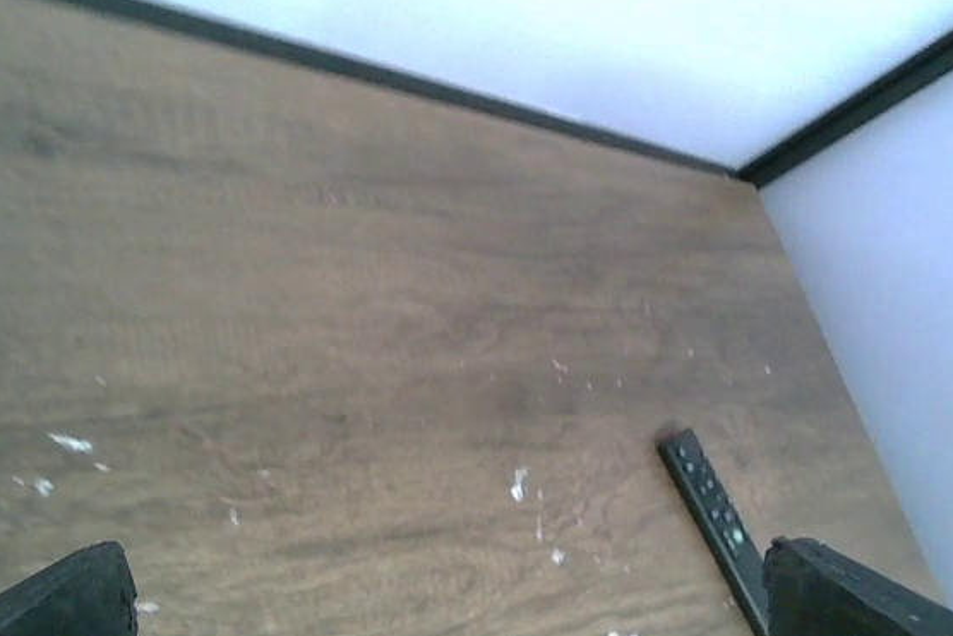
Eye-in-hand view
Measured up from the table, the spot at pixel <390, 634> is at 0 millimeters.
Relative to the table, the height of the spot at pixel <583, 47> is 60 millimeters.
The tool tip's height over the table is 212 millimeters.
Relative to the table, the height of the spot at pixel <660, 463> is 0 millimeters.
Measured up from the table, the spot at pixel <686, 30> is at 108 millimeters.
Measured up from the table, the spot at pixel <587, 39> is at 69 millimeters.
